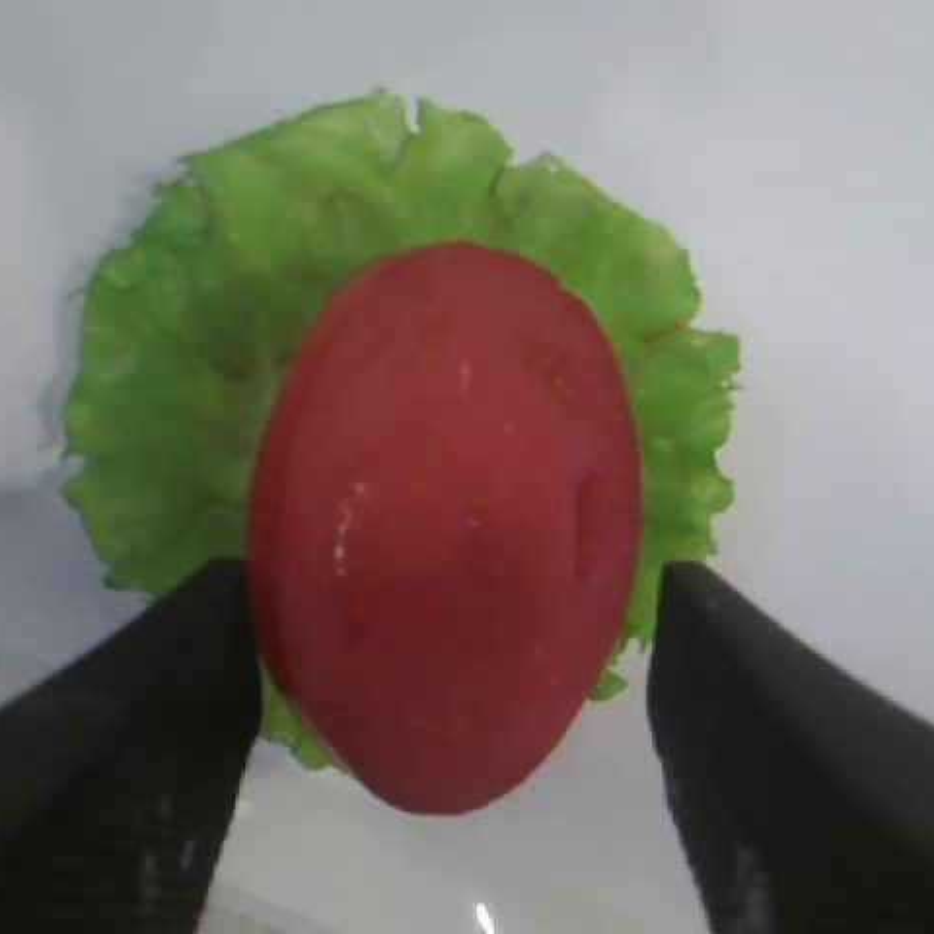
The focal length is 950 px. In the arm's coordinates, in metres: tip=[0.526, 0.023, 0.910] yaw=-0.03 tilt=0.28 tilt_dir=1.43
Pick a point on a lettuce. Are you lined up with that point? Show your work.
Lettuce: pixel (224, 329)
Spot straight below the gripper: (459, 632)
Error right in the image: about -0.039 m
Error up in the image: about 0.039 m
Image right, in the arm's axes = (cos(yaw), sin(yaw)) = (cos(-0.03), sin(-0.03)) = (1.000, -0.030)
Image up, in the arm's axes = (-sin(yaw), cos(yaw)) = (0.030, 1.000)
Move = error right * image right + error up * image up = -0.039 * (1.000, -0.030) + 0.039 * (0.030, 1.000) = (-0.038, 0.040) m
New position = tip + move = (0.526, 0.023) + (-0.038, 0.040) = (0.488, 0.063) m
Length of the move = sqrt((-0.038)^2 + 0.040^2) = 0.055 m
Lined up (within 0.02 m)? 0.055 >= 0.02, so no
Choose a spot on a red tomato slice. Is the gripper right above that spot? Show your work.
Red tomato slice: pixel (448, 526)
Spot straight below the gripper: (459, 632)
Error right in the image: about -0.001 m
Error up in the image: about 0.014 m
Image right, in the arm's axes = (cos(yaw), sin(yaw)) = (cos(-0.03), sin(-0.03)) = (1.000, -0.030)
Image up, in the arm's axes = (-sin(yaw), cos(yaw)) = (0.030, 1.000)
Move = error right * image right + error up * image up = -0.001 * (1.000, -0.030) + 0.014 * (0.030, 1.000) = (-0.001, 0.014) m
New position = tip + move = (0.526, 0.023) + (-0.001, 0.014) = (0.525, 0.037) m
Length of the move = sqrt((-0.001)^2 + 0.014^2) = 0.014 m
Lined up (within 0.02 m)? 0.014 < 0.02, so yes
